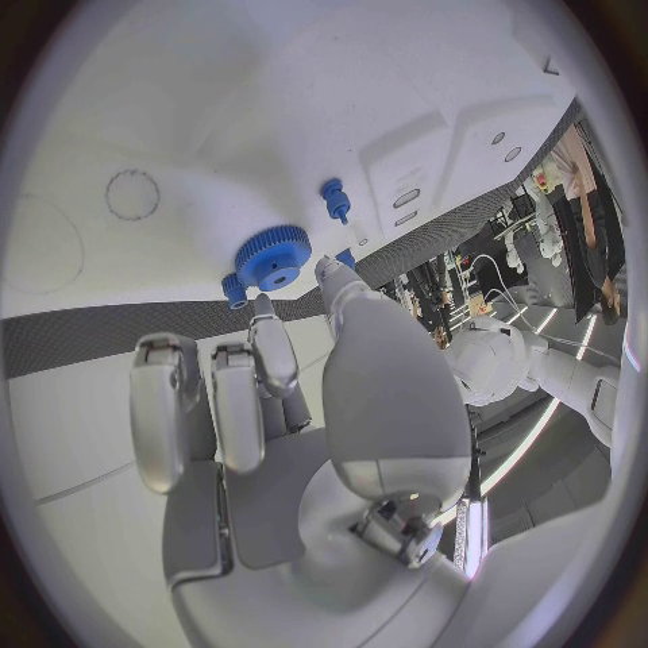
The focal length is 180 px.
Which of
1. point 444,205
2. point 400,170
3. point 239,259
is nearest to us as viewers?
point 400,170

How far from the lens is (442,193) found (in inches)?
5.46

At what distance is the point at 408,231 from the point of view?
0.215m

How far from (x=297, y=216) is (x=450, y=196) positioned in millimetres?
169

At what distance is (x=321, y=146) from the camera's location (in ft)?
0.234

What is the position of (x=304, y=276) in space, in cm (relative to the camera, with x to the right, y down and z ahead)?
(-1.7, -4.9, 22.9)

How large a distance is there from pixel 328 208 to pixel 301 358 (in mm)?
1191

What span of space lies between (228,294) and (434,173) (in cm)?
18.4

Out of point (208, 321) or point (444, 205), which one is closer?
point (444, 205)

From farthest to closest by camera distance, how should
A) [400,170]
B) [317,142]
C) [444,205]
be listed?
[444,205]
[400,170]
[317,142]

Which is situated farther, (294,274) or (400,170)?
(294,274)

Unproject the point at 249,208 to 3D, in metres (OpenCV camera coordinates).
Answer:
(-0.038, -0.052, 0.090)

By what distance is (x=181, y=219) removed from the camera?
70mm

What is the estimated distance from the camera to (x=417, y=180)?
0.109m

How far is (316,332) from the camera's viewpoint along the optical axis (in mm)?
1325

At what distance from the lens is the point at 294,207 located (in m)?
0.106

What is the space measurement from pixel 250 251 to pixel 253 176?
48mm

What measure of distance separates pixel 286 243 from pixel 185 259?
6.9 centimetres

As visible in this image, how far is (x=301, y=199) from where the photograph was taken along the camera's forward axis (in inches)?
3.99

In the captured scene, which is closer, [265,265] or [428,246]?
[265,265]

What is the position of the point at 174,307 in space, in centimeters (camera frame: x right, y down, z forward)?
(-14.2, -1.4, 14.9)

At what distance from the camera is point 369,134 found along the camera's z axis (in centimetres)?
7.1

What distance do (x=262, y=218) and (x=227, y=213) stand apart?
0.91 inches
